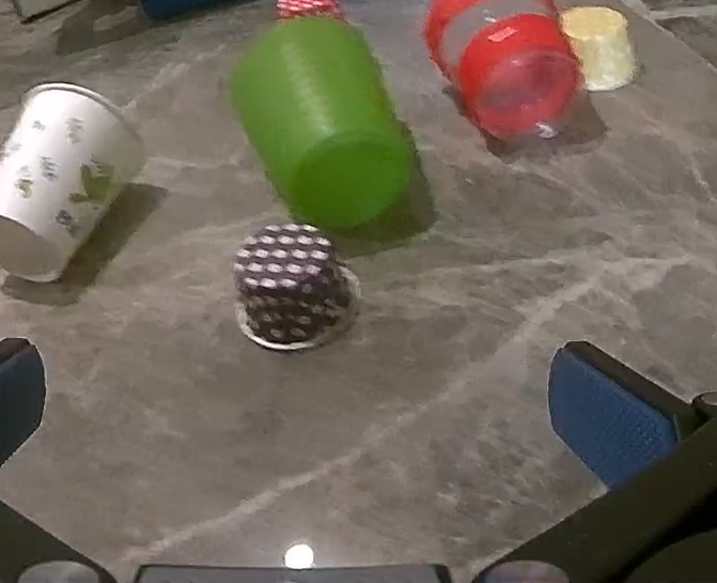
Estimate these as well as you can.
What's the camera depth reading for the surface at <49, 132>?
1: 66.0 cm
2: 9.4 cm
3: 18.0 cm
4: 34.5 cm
4
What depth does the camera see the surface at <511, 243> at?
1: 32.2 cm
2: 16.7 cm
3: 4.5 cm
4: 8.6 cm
1
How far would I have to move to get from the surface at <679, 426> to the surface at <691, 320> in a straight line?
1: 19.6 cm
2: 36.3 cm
1
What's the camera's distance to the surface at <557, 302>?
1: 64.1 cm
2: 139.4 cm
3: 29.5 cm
3
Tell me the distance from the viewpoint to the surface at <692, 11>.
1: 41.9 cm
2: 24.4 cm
1
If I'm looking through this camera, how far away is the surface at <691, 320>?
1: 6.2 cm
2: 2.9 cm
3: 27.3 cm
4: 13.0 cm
3
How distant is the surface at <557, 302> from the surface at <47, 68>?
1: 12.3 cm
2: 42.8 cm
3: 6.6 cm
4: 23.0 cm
2
